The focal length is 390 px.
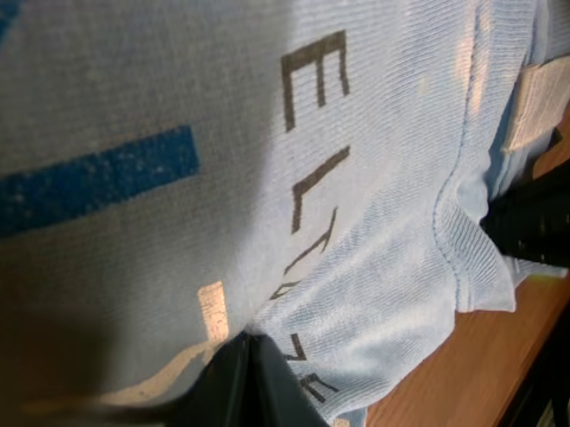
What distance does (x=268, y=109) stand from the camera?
6.5 centimetres

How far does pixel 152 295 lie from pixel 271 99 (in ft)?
0.129

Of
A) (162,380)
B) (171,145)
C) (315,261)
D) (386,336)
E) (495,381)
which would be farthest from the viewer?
(495,381)

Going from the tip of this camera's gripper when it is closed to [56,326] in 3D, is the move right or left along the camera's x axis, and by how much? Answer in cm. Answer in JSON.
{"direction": "left", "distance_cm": 2.6}

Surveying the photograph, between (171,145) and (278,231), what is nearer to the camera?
(171,145)

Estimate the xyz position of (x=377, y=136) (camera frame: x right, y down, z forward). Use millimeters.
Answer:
(21, -18, 93)

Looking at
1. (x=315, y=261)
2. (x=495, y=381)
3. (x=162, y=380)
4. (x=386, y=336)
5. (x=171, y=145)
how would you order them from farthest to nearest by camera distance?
(x=495, y=381), (x=386, y=336), (x=315, y=261), (x=162, y=380), (x=171, y=145)

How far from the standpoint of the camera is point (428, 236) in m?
0.137

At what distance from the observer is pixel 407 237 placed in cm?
12.9

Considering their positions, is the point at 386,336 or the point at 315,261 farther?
the point at 386,336

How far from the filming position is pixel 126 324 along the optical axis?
64 mm

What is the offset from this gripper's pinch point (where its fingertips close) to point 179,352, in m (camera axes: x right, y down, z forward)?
(-0.012, -0.006, -0.018)

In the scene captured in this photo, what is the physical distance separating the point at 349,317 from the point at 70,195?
0.090m

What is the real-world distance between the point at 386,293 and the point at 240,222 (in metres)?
0.074

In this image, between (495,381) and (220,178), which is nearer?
(220,178)

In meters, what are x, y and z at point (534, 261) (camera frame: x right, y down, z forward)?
(0.097, 0.019, 0.159)

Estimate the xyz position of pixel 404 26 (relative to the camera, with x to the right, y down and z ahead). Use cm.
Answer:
(2.5, -4.0, 8.4)

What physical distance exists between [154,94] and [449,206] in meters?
0.116

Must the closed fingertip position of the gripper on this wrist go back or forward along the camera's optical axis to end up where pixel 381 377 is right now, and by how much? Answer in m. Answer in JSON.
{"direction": "forward", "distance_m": 0.044}

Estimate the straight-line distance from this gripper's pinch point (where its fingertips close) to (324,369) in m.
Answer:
0.037

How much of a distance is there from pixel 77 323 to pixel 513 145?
0.145 meters

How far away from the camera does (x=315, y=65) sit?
0.069m

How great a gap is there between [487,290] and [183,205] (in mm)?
143

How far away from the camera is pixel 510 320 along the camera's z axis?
0.869ft

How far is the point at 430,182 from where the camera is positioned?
0.408 ft

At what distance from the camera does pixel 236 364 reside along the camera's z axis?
0.243 ft

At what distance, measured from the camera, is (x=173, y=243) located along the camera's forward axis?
0.064 metres
